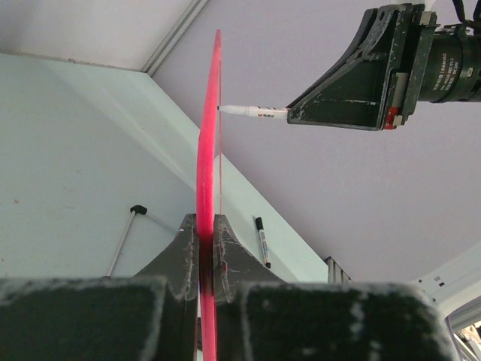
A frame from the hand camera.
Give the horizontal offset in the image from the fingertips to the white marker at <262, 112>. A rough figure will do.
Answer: 5cm to the right
